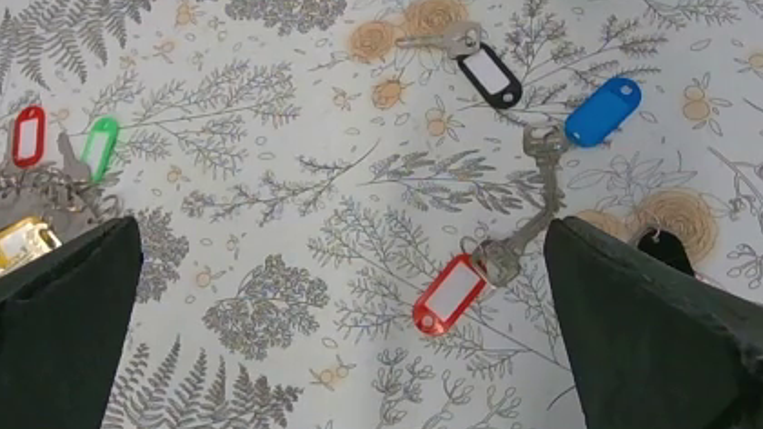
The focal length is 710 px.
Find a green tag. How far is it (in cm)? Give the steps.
Position in the image: (106, 131)
Opposite edges: (91, 170), (110, 117)
Span in the image = sqrt((110 - 91)^2 + (170 - 117)^2) = 56 px
Real span ≈ 3.8 cm
Depth = focal length * real span / span in the image = 710 * 3.8 / 56 = 48.2 cm
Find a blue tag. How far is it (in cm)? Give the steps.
Position in the image: (614, 100)
Opposite edges: (573, 140), (635, 82)
Span in the image = sqrt((635 - 573)^2 + (140 - 82)^2) = 85 px
Real span ≈ 4.7 cm
Depth = focal length * real span / span in the image = 710 * 4.7 / 85 = 39.3 cm
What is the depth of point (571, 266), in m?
0.136
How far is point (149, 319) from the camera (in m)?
0.420
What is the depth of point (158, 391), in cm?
40.3
